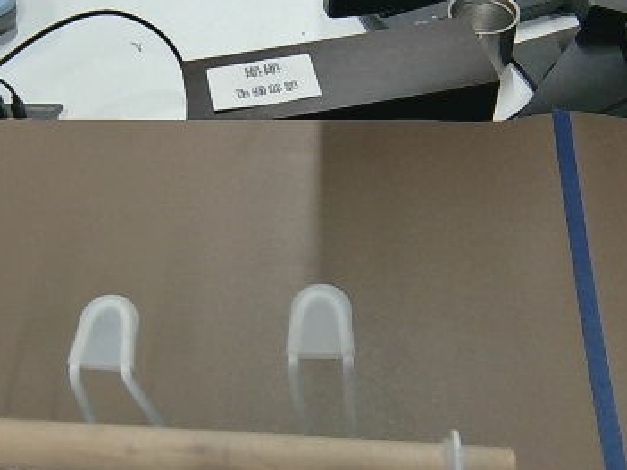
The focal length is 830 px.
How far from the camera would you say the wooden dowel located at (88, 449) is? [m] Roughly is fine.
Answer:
about 0.21 m
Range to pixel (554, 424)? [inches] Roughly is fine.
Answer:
about 16 in
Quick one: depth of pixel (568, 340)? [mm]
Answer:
about 433 mm
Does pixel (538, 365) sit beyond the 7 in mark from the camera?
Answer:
yes
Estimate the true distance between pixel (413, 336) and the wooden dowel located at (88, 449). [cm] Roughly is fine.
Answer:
about 25 cm
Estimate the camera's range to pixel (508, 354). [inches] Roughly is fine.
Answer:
about 17 in
